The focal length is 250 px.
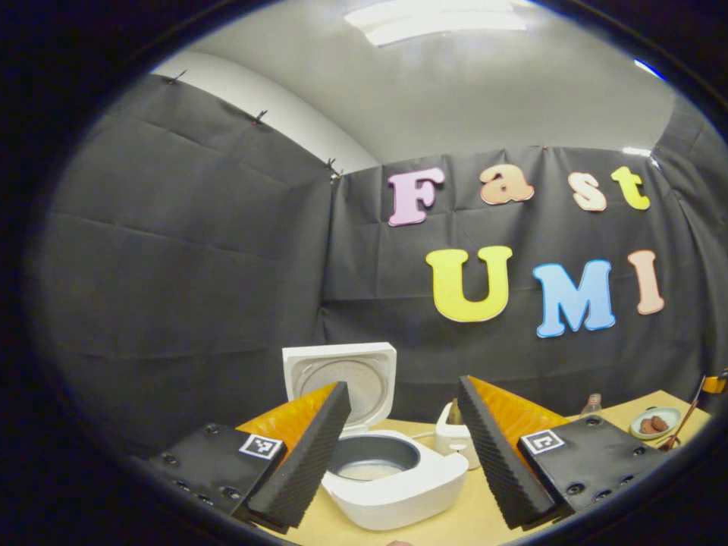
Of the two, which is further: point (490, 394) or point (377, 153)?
point (377, 153)

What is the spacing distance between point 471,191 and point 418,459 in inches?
46.07

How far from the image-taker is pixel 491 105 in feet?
5.586

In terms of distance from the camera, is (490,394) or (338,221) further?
(338,221)

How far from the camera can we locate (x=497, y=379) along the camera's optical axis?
746mm

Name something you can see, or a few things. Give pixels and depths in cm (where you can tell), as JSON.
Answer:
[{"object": "inner pot", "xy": [374, 459], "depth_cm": 43.5}, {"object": "white rice cooker", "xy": [396, 493]}]

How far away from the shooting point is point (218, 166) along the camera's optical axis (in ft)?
2.577

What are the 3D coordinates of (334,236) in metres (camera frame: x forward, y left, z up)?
(1.348, 0.168, 0.234)

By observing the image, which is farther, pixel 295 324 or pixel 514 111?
pixel 514 111

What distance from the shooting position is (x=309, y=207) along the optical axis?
1278mm

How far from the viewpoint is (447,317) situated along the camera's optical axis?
907 mm

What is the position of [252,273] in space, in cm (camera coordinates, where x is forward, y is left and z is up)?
(93.3, 46.7, 0.0)

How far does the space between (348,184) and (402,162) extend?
37.1cm

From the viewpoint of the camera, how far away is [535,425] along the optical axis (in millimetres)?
65

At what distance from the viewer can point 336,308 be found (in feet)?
3.909

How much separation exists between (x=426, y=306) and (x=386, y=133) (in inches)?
109.05

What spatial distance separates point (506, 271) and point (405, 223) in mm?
543

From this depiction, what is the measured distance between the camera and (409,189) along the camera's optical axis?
1191 millimetres
